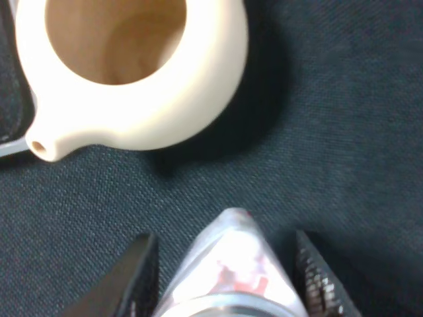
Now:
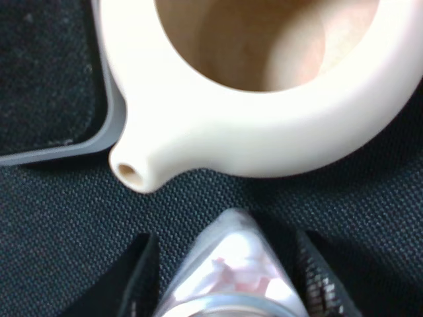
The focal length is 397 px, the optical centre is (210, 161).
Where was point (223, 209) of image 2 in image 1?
[137, 184]
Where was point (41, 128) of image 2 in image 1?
out of view
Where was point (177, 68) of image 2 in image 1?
[66, 75]
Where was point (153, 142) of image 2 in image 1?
[54, 126]
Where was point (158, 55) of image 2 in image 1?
[53, 67]
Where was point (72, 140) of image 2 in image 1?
[8, 136]
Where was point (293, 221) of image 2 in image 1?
[191, 187]
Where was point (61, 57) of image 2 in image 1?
out of view
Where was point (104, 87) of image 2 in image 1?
[30, 96]
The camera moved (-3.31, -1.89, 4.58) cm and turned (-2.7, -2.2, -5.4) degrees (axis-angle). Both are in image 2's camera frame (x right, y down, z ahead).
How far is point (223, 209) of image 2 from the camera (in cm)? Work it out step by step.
Same point in image 1: (137, 184)
Lens distortion: small
Without the rotation = (137, 184) rotated by (2.7, 2.2, 5.4) degrees = (152, 159)
Shift in x = 152 - 223 = -71 px
Pixels from centre = 152 - 210 = -58 px
Depth = (focal length × move right - pixels from centre × move ahead) / shift = (397 × (-3.31) - (-58) × 4.58) / (-71) = (-1314.07 - (-265.64)) / (-71) = -1048.43 / (-71) = 14.8 cm
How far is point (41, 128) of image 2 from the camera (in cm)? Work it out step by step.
Same point in image 1: out of view, so can't triangulate
Depth by eye ≈ 12.6 cm
